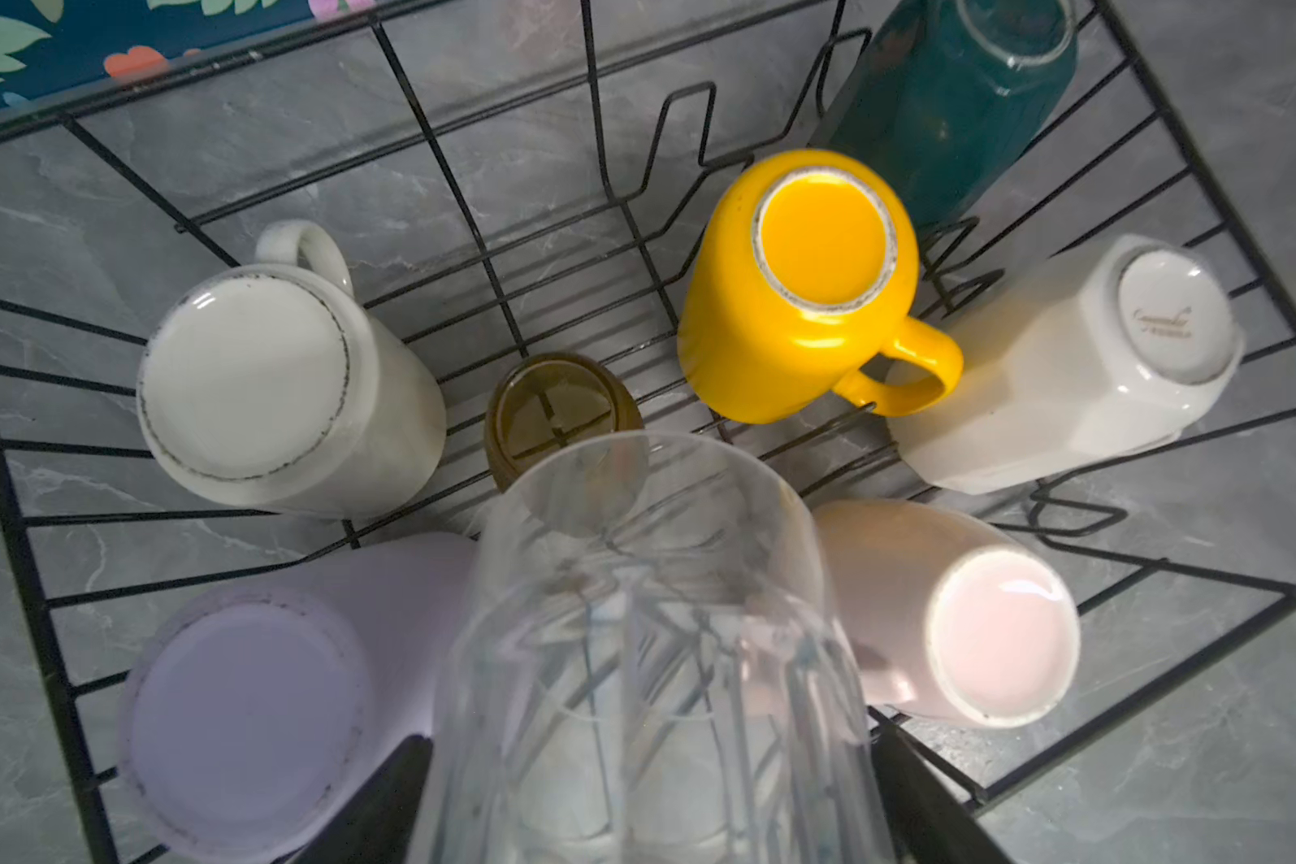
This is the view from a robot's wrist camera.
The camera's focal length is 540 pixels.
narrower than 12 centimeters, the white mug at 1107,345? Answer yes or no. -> Yes.
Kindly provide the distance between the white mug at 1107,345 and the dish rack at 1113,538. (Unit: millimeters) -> 195 millimeters.
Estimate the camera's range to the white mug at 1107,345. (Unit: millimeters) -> 177 millimeters.
